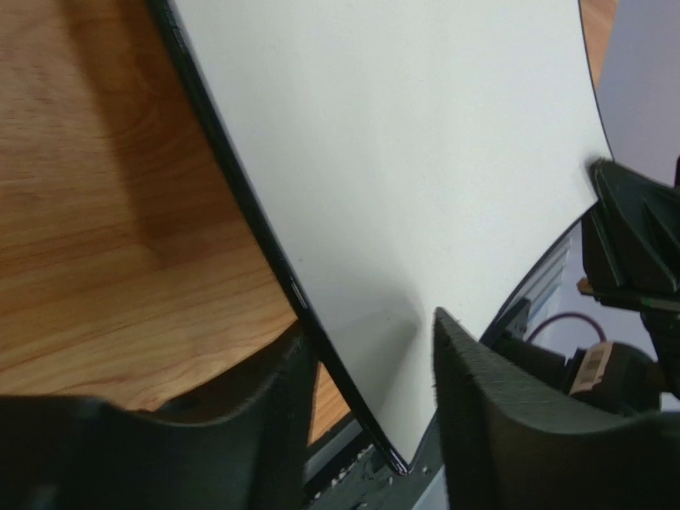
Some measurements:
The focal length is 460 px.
The camera's distance to pixel column 478, row 488 comes out to 7.5 centimeters.
The depth at pixel column 316, row 372 is 13.0 centimeters.
Of the pair pixel column 416, row 232 and pixel column 307, row 30, the one farther out is pixel column 416, row 232.
Pixel column 316, row 372 and pixel column 140, row 95 sit about 8.5 centimeters from each other.
The camera's distance to pixel column 181, row 48 comes out to 9.9 centimeters.
The z-distance from the camera to pixel column 78, row 303 is 11.9 centimeters.
The distance between the lens and pixel column 140, row 95 is 11.7 centimeters.
distance from pixel column 416, row 232 to pixel column 181, row 48 is roughly 8.2 centimeters
